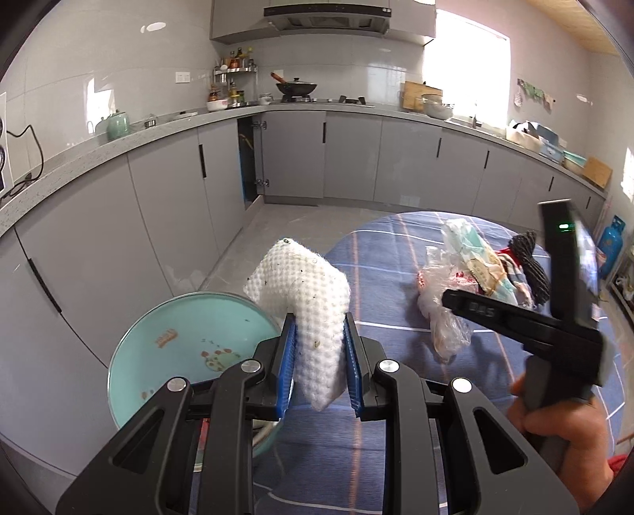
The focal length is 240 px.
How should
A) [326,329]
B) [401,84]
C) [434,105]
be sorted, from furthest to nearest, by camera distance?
[401,84] → [434,105] → [326,329]

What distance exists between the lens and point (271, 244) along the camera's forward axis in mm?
1442

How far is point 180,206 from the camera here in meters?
0.797

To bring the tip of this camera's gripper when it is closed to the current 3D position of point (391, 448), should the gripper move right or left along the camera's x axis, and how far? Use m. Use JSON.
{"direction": "right", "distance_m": 0.019}

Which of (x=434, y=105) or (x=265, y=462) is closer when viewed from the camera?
(x=265, y=462)

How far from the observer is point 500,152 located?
133.6cm

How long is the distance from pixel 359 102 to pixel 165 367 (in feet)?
6.283

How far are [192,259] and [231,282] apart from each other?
0.271 m

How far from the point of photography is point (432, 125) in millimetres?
1347

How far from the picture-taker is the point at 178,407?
55 millimetres

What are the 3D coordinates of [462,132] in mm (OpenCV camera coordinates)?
(1020, -903, 1327)

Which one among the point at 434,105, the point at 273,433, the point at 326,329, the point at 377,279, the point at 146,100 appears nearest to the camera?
the point at 326,329

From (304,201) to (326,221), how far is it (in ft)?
0.938

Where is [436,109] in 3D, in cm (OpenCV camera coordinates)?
(83.4, -105.8, 133.0)

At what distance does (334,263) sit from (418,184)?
1600 mm

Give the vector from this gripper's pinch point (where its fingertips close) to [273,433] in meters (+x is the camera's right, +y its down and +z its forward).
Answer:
(-0.037, 0.111, 0.037)

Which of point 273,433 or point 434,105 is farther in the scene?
point 434,105

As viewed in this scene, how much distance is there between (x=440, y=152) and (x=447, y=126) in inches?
8.00

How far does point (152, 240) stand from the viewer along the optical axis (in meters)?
0.668

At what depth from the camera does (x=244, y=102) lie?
1.800m

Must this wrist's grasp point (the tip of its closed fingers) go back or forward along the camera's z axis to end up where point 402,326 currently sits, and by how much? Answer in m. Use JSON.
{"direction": "forward", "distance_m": 0.111}

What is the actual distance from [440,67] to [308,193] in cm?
170.3

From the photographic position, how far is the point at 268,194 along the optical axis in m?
1.828

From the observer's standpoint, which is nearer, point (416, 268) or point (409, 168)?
point (416, 268)

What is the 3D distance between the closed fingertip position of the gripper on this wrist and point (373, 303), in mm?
148

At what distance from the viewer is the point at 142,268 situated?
631mm

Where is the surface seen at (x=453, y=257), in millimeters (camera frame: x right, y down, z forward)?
(162, -4, 260)
